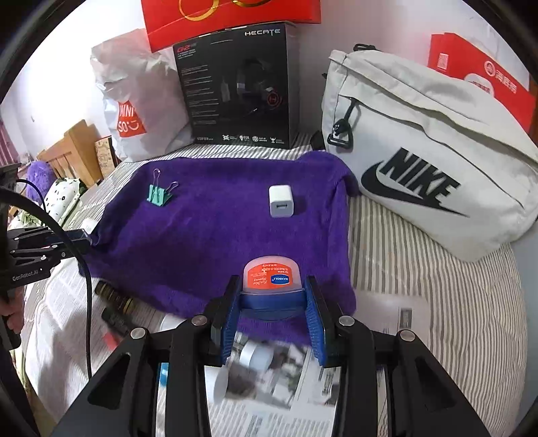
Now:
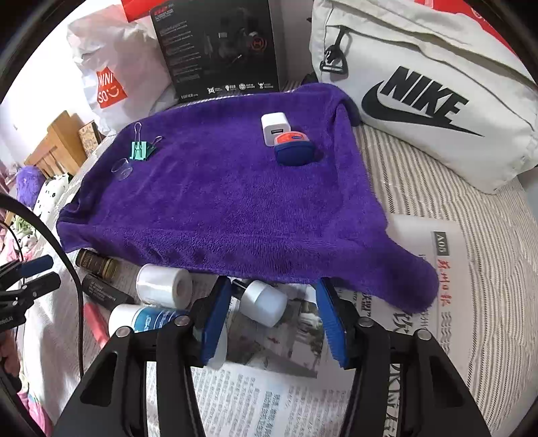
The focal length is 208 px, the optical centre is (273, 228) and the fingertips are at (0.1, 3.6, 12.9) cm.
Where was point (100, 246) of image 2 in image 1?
[120, 283]
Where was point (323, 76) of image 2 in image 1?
[330, 147]
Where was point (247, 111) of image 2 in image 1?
[258, 175]
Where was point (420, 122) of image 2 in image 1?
[412, 201]
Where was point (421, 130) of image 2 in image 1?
[412, 208]
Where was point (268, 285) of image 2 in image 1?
[260, 344]
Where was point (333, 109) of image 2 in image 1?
[333, 186]
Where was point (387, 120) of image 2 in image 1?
[383, 196]
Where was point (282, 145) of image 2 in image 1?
[285, 218]
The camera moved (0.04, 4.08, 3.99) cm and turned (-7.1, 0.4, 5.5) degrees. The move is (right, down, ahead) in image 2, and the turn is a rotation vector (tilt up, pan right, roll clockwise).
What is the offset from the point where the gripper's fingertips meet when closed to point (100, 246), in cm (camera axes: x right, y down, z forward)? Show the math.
Same point in image 1: (120, 283)
Lens distortion: too large to triangulate
Estimated depth ≈ 14.5 cm
Right of the camera ≈ -16.4 cm
Down from the camera ≈ 1.7 cm
Offset = (right, down, depth) - fingertips = (-16.4, 1.7, 14.5) - (0.1, 3.6, 12.9) = (-16.5, -1.9, 1.6) cm
Is that point where the fingertips would close? no
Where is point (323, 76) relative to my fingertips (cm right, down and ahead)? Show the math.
Same point in image 1: (330, 147)
Lens distortion: too large to triangulate
Estimated depth ≈ 20.2 cm
Right of the camera ≈ 6.2 cm
Down from the camera ≈ -18.9 cm
Offset = (right, down, depth) - fingertips = (6.2, -18.9, 20.2) - (0.1, 3.6, 12.9) = (6.1, -22.5, 7.3) cm
Is that point where the fingertips would close? no
